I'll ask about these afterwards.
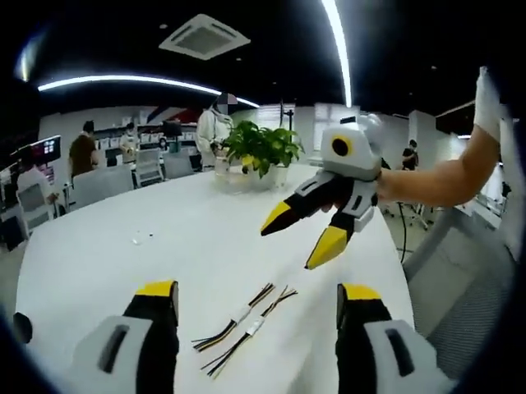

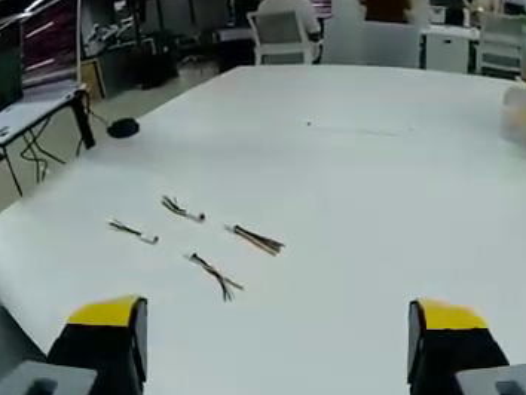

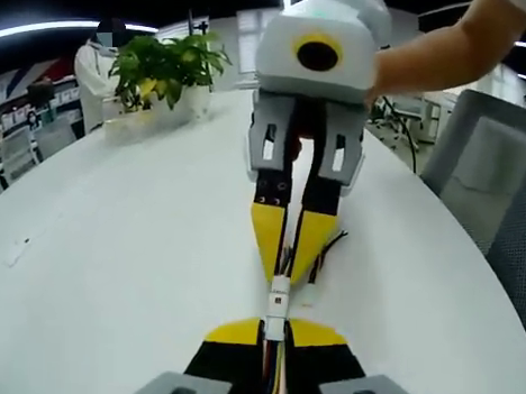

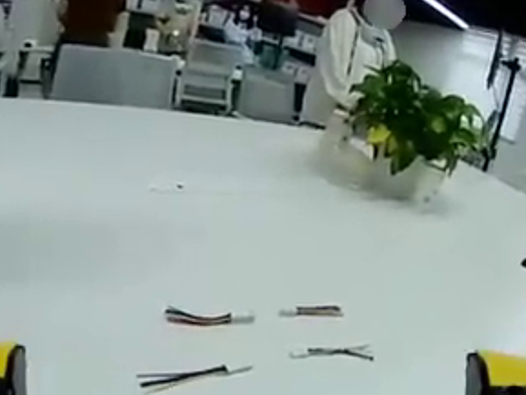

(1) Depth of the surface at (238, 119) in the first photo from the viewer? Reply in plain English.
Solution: By my estimate, the surface at (238, 119) in the first photo is 5.72m from the camera.
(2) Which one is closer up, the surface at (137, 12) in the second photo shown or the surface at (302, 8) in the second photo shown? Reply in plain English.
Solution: Depth-wise, of the surface at (137, 12) in the second photo shown and the surface at (302, 8) in the second photo shown, the nearer is the surface at (302, 8) in the second photo shown.
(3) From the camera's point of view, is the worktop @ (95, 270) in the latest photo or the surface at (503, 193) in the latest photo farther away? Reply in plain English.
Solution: Comparing the worktop @ (95, 270) in the latest photo and the surface at (503, 193) in the latest photo, the more distant object is the surface at (503, 193) in the latest photo.
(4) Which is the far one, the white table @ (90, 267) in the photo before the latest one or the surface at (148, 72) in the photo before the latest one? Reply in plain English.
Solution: Of the white table @ (90, 267) in the photo before the latest one and the surface at (148, 72) in the photo before the latest one, the more distant from the viewpoint is the surface at (148, 72) in the photo before the latest one.
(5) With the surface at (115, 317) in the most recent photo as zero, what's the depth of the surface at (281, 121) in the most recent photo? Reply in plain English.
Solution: The depth of the surface at (281, 121) in the most recent photo minus the depth of the surface at (115, 317) in the most recent photo comes out to 2.72m.
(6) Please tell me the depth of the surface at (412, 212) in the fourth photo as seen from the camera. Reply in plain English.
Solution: The surface at (412, 212) in the fourth photo appears at a camera distance of 0.87m.
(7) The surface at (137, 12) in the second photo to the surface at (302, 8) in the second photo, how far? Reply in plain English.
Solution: Going straight from the surface at (137, 12) in the second photo to the surface at (302, 8) in the second photo covers 3.85m.
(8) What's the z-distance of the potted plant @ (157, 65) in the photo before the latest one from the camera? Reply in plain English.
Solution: Relative to the camera, the potted plant @ (157, 65) in the photo before the latest one sits at a depth of 0.54m.
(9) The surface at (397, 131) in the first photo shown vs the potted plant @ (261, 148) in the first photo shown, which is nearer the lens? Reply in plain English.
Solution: Of the two, the surface at (397, 131) in the first photo shown and the potted plant @ (261, 148) in the first photo shown, the one nearest the camera is the potted plant @ (261, 148) in the first photo shown.
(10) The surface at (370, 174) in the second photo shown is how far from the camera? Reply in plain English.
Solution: The camera sees the surface at (370, 174) in the second photo shown at a depth of 0.45m.
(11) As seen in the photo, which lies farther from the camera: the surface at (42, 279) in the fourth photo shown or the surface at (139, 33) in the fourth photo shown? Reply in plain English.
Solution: Out of the surface at (42, 279) in the fourth photo shown and the surface at (139, 33) in the fourth photo shown, the one further from the camera is the surface at (139, 33) in the fourth photo shown.
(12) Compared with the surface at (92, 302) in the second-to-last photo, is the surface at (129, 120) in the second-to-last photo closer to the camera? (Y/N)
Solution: N.
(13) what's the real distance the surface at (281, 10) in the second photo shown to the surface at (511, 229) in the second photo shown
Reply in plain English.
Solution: Measured in 3D, the distance from the surface at (281, 10) in the second photo shown to the surface at (511, 229) in the second photo shown is 2.35m.
